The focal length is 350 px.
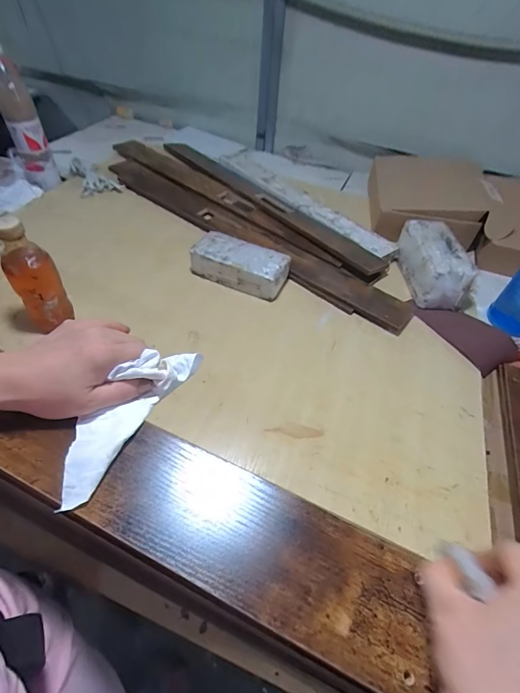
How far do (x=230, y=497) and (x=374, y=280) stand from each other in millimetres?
671

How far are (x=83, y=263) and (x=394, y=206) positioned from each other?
86.1 centimetres

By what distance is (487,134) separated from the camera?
4.206 feet

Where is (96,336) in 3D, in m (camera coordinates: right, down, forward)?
(-0.143, -0.009, 0.307)

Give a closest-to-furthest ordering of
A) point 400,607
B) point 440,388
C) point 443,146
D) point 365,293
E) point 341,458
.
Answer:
point 400,607
point 341,458
point 440,388
point 365,293
point 443,146

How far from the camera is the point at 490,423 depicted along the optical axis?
0.61 metres

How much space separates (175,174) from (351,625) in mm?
1127

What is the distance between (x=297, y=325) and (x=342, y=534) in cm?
46.1

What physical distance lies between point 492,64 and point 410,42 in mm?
314

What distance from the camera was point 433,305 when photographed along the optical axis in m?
0.77

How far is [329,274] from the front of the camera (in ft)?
2.60

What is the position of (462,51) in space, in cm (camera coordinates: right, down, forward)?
(62.1, -90.5, 107.4)

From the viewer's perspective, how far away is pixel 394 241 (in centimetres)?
89.9

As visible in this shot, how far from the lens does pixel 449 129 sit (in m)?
1.27

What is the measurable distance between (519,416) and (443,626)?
0.53m

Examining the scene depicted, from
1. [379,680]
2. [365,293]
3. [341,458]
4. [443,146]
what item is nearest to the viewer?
[379,680]

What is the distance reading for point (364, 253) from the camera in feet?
2.76

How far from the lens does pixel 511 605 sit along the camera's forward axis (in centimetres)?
19.4

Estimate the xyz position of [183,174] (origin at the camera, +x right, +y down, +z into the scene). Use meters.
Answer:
(-0.226, -0.505, 1.028)

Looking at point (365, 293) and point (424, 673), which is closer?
point (424, 673)

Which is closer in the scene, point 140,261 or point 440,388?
point 440,388

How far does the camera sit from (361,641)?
0.22m

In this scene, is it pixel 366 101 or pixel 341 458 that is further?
pixel 366 101
